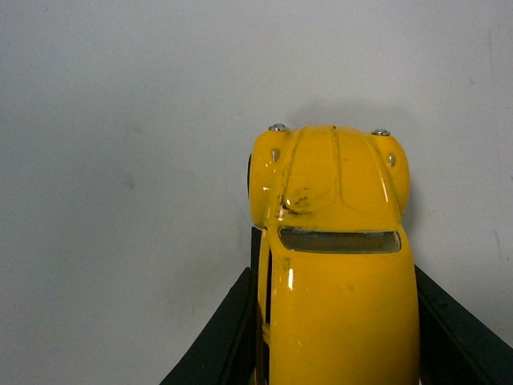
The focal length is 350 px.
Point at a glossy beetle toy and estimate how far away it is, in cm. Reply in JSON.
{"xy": [337, 243], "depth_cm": 8.3}
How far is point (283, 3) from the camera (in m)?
0.152
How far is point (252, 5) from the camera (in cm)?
15.0
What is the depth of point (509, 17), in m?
0.160
